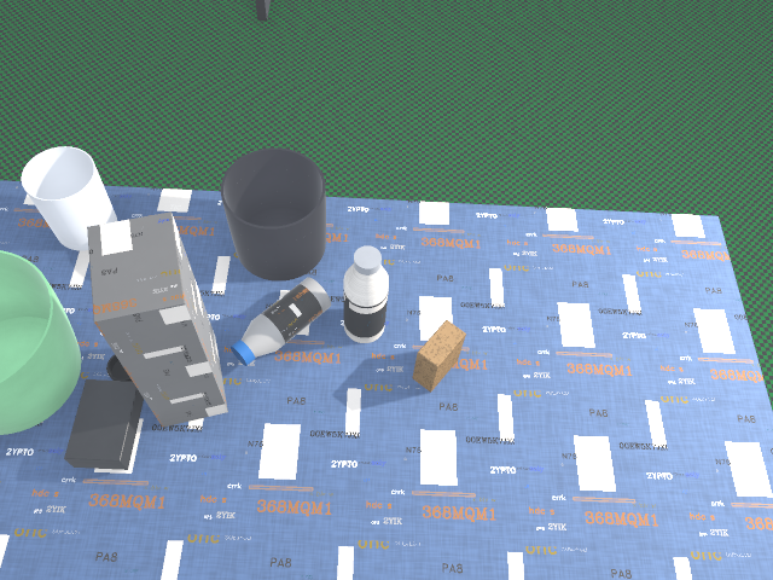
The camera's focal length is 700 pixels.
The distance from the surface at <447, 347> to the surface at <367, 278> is 12.2 centimeters.
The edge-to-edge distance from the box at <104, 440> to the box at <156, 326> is 1.5 centimeters.
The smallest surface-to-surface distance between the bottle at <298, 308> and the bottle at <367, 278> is 1.9 centimeters.
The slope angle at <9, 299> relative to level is 83°.
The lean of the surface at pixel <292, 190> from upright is 1°.
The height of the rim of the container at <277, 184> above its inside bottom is 11.5 centimeters.
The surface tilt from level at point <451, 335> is 0°.
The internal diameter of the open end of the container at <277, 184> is 11.9 centimeters.
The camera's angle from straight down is 31°.
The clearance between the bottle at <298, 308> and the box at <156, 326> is 1.7 centimeters.
